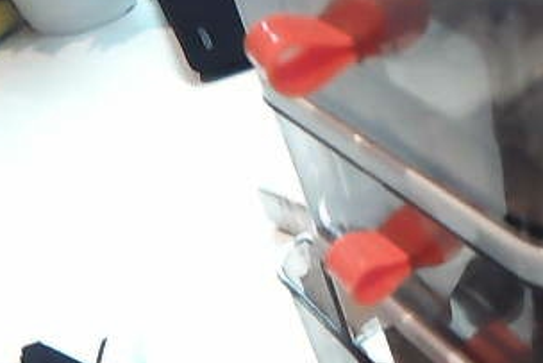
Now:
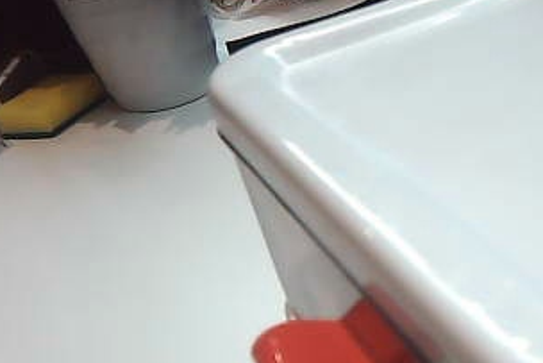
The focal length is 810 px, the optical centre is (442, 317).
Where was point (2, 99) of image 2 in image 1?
out of view
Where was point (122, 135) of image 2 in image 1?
[43, 58]
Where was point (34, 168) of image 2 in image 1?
out of view
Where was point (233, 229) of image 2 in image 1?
[171, 134]
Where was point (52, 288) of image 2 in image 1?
out of view
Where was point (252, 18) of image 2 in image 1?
out of view
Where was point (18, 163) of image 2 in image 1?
out of view
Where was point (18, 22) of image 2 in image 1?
out of view
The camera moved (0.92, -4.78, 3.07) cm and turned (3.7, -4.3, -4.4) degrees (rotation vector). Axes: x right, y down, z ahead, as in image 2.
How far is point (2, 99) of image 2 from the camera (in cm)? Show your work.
In image 1: out of view, so can't triangulate
Depth by eye ≈ 90.9 cm
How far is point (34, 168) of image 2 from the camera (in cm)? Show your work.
In image 1: out of view, so can't triangulate
Depth by eye ≈ 81.7 cm
